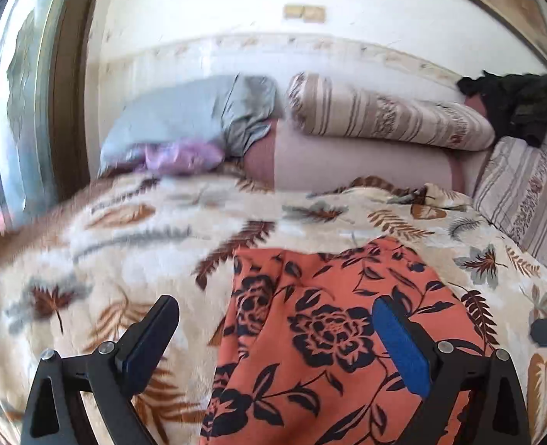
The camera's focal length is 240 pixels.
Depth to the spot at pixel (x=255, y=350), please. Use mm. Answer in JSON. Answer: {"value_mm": 137}
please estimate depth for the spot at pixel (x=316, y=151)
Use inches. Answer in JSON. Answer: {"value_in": 25.5}
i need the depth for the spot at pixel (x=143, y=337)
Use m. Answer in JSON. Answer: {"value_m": 0.072}
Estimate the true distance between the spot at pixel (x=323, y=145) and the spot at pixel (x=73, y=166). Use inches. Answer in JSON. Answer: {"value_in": 42.4}
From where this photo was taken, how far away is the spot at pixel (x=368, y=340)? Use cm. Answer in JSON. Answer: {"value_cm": 15.5}
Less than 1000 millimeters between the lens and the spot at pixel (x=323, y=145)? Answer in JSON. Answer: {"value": true}
